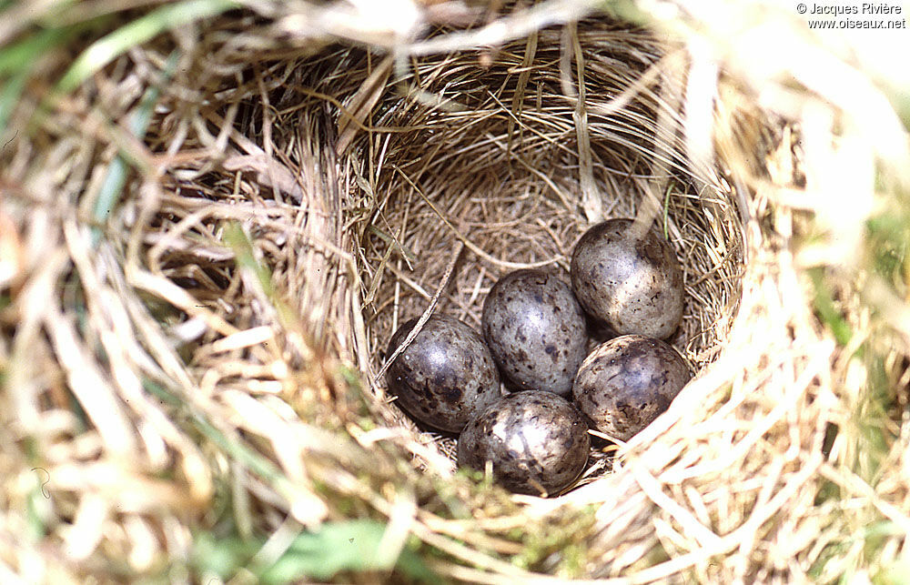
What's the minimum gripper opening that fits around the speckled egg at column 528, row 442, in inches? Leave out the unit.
0.6
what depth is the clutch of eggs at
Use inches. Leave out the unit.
5.6
